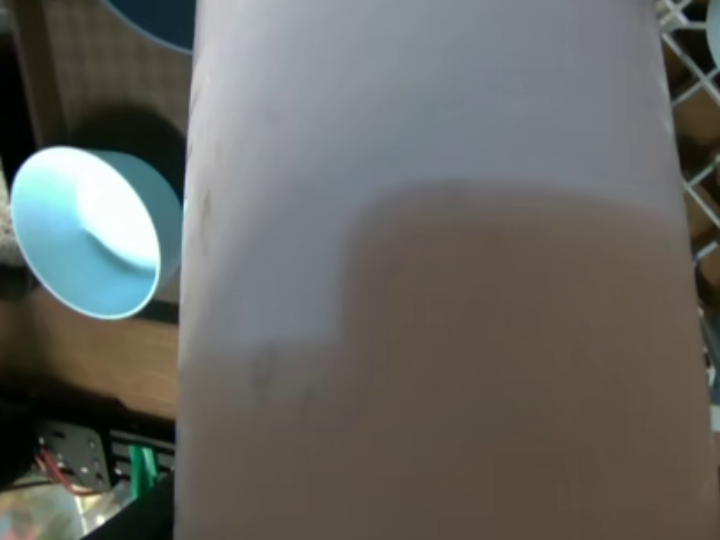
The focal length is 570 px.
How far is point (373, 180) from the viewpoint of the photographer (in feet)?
0.186

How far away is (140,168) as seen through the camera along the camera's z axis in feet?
1.321

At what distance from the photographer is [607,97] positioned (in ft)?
0.199

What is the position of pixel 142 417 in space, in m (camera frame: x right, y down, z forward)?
(-0.187, 0.128, 0.527)

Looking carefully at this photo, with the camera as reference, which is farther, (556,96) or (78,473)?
(78,473)

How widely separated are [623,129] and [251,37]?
4.4 cm

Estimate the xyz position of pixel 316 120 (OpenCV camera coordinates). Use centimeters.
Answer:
(-0.4, -1.6, 6.1)

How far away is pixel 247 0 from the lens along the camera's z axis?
0.231 ft

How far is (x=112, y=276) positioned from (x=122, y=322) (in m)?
0.054

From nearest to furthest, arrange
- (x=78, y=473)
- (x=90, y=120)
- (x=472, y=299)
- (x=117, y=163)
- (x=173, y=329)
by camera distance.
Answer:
(x=472, y=299) → (x=117, y=163) → (x=90, y=120) → (x=173, y=329) → (x=78, y=473)

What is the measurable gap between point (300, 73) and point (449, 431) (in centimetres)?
4.1

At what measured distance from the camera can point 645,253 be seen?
6.0 centimetres

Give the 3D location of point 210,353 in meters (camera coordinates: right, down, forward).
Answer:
(-0.016, 0.009, 0.064)

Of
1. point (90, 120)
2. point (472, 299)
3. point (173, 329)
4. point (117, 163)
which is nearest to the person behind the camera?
point (472, 299)

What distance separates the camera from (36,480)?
0.554 m

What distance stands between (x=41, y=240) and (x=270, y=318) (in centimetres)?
43.8

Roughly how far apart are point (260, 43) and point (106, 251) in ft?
1.433

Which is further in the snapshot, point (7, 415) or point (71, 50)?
point (7, 415)

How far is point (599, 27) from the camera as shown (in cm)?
6.3

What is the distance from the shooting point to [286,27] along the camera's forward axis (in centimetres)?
6.6

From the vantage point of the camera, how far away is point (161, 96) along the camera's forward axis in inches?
15.76

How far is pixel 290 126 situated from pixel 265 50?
0.011m

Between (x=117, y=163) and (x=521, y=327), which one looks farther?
(x=117, y=163)
